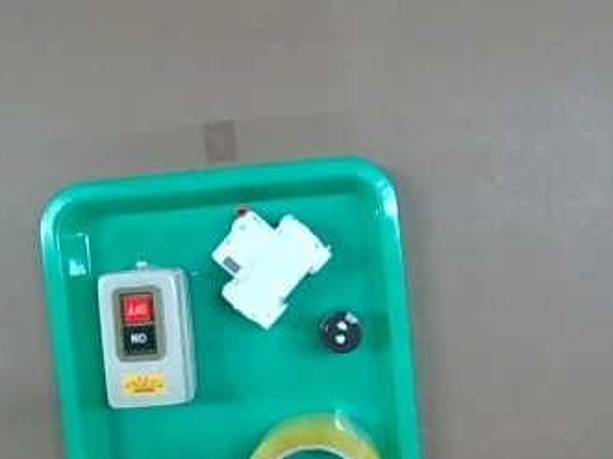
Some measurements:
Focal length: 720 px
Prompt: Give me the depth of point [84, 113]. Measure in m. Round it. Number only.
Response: 0.56

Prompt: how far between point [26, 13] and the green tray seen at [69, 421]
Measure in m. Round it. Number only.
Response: 0.31

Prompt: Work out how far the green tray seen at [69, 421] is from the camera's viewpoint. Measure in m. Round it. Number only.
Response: 0.52

